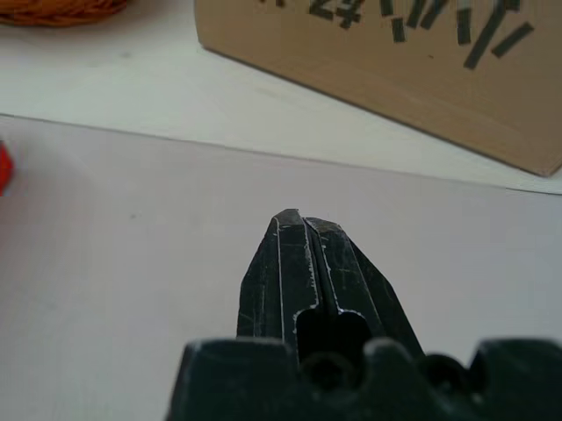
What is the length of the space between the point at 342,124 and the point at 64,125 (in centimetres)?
21.8

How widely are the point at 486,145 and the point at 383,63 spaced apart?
0.10 m

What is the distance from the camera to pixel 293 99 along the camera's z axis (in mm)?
311

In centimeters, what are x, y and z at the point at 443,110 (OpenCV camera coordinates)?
(12.7, -7.5, 26.7)

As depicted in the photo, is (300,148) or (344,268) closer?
(344,268)

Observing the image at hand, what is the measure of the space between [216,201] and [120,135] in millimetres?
97

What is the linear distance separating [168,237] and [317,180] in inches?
4.31

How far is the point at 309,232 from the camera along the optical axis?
77 millimetres

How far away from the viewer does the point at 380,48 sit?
26.0cm

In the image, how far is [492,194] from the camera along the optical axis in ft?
0.85

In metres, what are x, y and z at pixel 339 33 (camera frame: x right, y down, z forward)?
(0.047, -0.135, 0.267)

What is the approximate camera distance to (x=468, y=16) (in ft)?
0.73

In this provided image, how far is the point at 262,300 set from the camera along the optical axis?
6.4 cm

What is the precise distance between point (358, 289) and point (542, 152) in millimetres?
267

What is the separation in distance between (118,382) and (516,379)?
160mm

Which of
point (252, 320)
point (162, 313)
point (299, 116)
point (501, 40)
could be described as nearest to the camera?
point (252, 320)

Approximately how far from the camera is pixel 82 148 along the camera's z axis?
0.24m

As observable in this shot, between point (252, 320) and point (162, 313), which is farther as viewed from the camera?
point (162, 313)

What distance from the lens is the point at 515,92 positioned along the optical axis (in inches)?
9.36

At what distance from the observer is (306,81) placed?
0.30 m

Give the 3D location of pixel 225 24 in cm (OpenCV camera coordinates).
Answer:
(-4.8, -16.4, 30.8)

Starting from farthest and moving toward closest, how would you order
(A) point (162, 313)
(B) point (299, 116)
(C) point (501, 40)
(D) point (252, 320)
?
(B) point (299, 116) → (C) point (501, 40) → (A) point (162, 313) → (D) point (252, 320)
